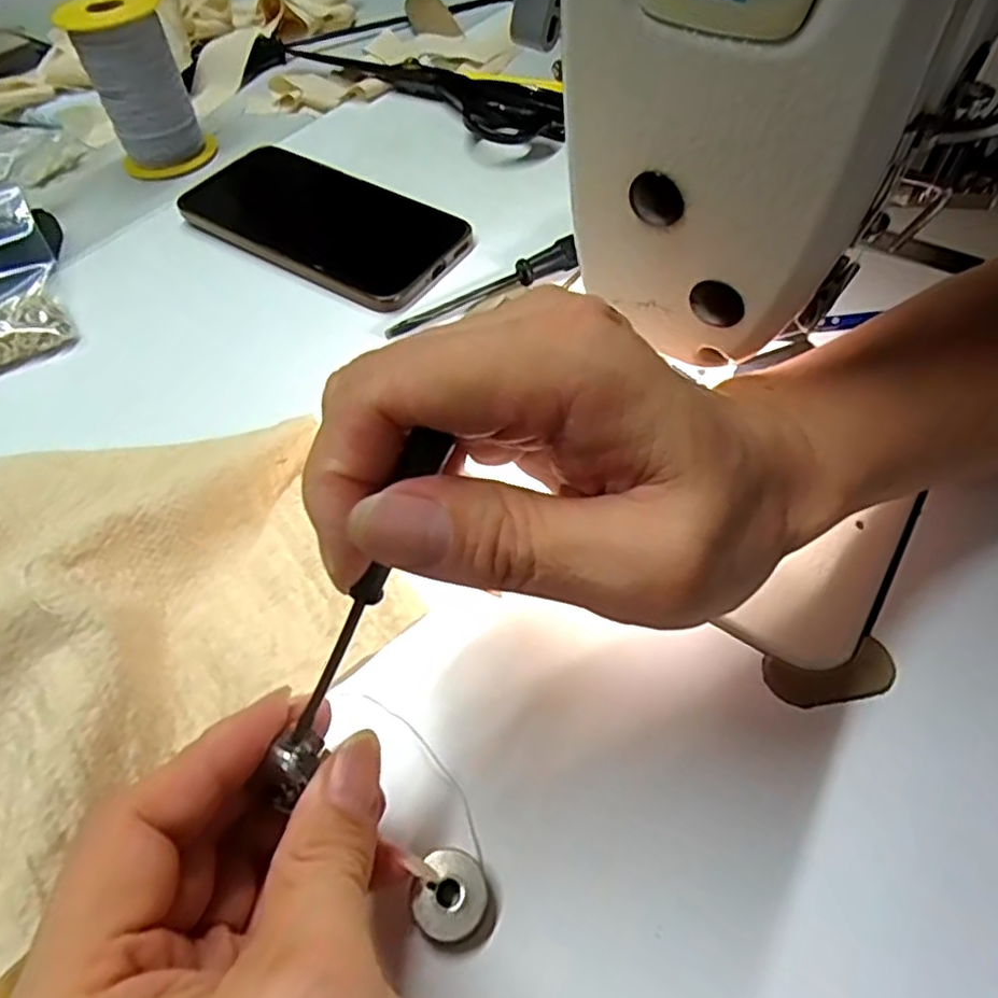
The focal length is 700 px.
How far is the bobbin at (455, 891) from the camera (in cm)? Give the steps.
Edges: (449, 847), (449, 946)
True size across the line of sight ≈ 2.7 cm
Size in pixels = 946 - 847 = 99 px
Distance = focal length × true size / size in pixels = 700 × 2.7 / 99 = 19.1 cm
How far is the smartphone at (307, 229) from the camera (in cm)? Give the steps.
Edges: (199, 182), (440, 278)
True size across the line of sight ≈ 14.3 cm
Size in pixels = √((440 - 199)² + (278 - 182)²) = 259 px
Distance = focal length × true size / size in pixels = 700 × 14.3 / 259 = 38.6 cm
